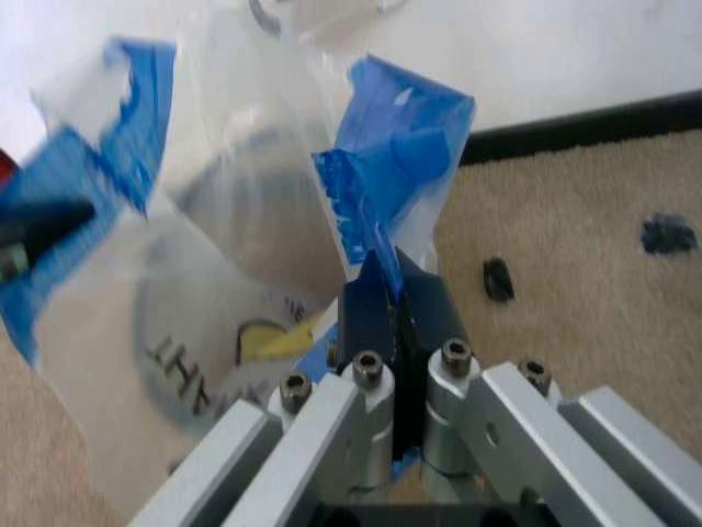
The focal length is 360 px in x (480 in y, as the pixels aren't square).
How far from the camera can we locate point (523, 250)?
51.6 cm

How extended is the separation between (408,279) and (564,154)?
0.568m

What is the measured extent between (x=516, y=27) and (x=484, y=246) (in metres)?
0.225

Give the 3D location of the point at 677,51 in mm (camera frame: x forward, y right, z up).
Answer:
(459, 432, 211)

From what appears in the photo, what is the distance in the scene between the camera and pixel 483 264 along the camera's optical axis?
0.527 meters

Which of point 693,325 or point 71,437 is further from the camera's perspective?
point 71,437

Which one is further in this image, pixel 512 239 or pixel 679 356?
pixel 512 239

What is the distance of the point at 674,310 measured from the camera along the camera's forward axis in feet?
1.398

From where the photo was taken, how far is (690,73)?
475 millimetres

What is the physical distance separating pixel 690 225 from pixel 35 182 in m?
0.675

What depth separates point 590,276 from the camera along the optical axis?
1.550 ft

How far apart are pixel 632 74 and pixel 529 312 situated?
28.7 centimetres

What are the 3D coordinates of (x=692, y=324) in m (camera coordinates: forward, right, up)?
(0.414, 0.408, -0.051)

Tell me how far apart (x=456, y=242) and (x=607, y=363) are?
226mm

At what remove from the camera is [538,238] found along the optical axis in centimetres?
51.7

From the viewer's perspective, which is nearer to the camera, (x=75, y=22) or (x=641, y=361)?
(x=641, y=361)

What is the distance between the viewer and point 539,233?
1.705 feet

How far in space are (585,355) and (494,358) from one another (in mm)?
105

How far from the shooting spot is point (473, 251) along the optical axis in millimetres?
539

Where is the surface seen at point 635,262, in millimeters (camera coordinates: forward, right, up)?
(463, 382, 4)

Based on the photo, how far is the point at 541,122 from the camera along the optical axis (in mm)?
544
